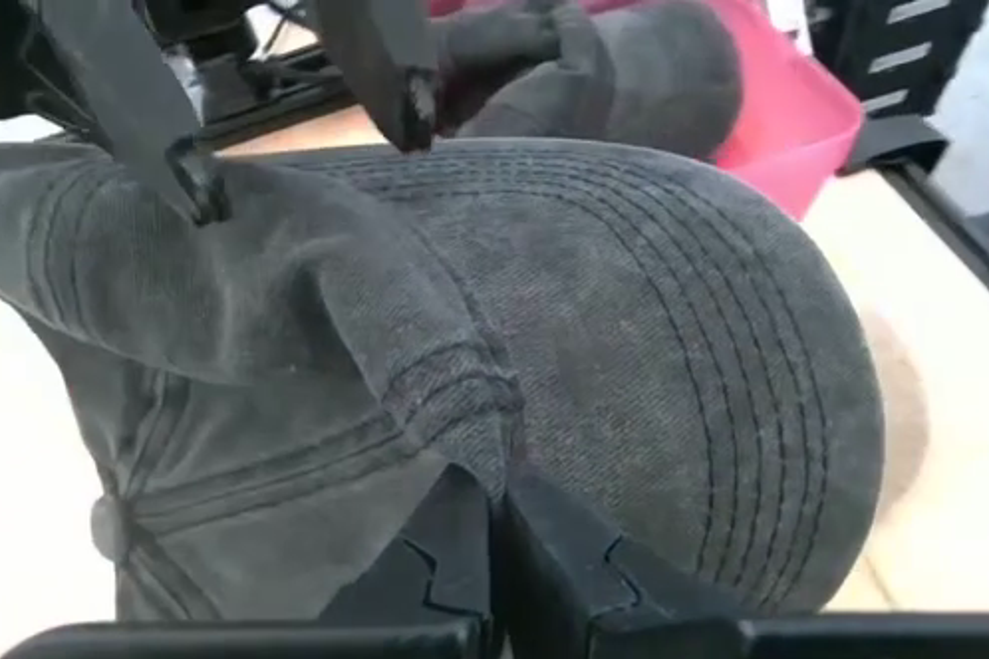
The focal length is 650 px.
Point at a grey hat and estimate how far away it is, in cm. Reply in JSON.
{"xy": [487, 304], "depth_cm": 11.8}
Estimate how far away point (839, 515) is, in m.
0.123
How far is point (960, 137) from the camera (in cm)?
138.4
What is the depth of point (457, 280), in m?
0.120
